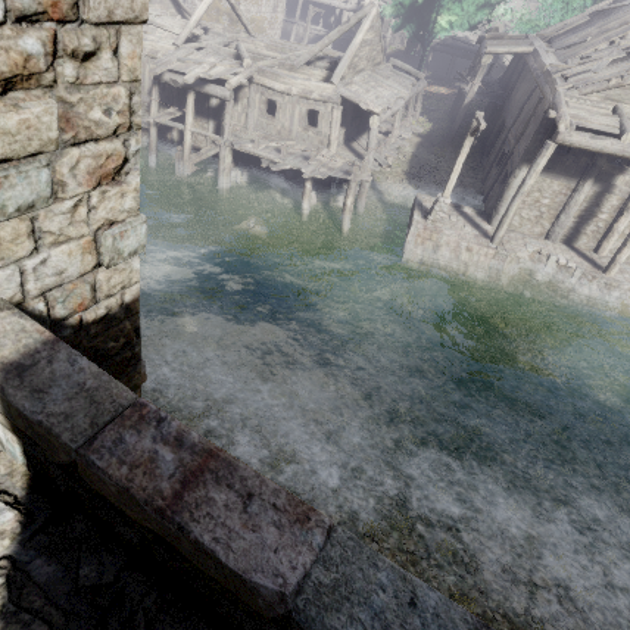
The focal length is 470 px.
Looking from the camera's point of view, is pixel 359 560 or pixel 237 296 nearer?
pixel 359 560

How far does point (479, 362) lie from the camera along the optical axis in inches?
670

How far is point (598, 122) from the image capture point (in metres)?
18.9

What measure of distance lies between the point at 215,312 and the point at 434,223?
11103 mm

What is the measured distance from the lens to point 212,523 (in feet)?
6.95

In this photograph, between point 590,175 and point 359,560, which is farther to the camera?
point 590,175

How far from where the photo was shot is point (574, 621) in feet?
32.2

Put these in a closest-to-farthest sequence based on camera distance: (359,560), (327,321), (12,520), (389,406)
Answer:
1. (359,560)
2. (12,520)
3. (389,406)
4. (327,321)

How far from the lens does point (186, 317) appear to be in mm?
15734

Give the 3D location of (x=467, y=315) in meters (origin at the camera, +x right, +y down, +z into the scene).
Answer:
(5.82, 0.01, 19.32)

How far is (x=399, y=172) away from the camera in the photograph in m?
28.4

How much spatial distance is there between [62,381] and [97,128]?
5.27 ft

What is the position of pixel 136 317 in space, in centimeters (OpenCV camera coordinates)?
(-166, 2, 416)

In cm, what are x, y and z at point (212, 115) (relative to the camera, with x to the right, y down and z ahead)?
(-580, -1110, 2550)

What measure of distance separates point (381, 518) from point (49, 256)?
32.0ft

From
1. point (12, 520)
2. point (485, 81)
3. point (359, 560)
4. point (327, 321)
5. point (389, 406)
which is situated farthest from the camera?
point (485, 81)

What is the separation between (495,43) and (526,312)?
723 inches

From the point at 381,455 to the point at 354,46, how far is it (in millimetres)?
19898

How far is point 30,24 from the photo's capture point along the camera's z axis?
218cm

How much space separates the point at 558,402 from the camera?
1608 centimetres

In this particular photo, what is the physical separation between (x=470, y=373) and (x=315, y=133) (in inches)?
569

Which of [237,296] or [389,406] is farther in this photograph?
[237,296]

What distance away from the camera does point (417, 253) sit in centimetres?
2185
